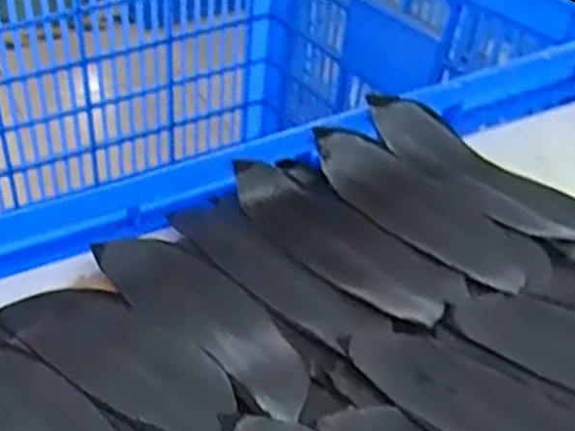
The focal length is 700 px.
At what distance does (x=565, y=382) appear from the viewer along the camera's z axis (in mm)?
332

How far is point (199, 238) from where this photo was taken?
0.384m

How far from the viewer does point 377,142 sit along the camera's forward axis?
1.460 feet

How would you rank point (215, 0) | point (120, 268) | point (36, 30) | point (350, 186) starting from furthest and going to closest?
point (215, 0), point (36, 30), point (350, 186), point (120, 268)

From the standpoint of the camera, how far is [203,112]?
0.957m

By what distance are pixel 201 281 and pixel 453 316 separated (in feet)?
0.383

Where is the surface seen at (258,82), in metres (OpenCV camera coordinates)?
(-0.046, -0.181, 0.978)

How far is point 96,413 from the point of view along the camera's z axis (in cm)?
29.7

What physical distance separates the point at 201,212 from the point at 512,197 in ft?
0.556

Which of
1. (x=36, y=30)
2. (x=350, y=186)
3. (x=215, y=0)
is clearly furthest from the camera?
(x=215, y=0)

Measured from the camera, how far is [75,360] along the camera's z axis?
0.318 meters

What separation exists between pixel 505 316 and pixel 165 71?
2.068 feet

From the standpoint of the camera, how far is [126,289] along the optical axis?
35.0 cm

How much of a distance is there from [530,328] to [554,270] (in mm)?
44

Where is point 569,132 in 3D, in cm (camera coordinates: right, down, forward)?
(16.8, -5.2, 50.6)

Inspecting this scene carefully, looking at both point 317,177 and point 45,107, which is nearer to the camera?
point 317,177

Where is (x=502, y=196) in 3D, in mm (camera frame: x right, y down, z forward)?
(112, -11, 434)

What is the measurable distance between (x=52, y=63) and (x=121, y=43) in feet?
0.282

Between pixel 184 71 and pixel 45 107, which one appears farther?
pixel 184 71

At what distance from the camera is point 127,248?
0.367 m

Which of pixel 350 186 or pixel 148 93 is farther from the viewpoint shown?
pixel 148 93

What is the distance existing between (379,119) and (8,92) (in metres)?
0.499

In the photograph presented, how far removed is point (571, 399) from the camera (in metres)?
0.326
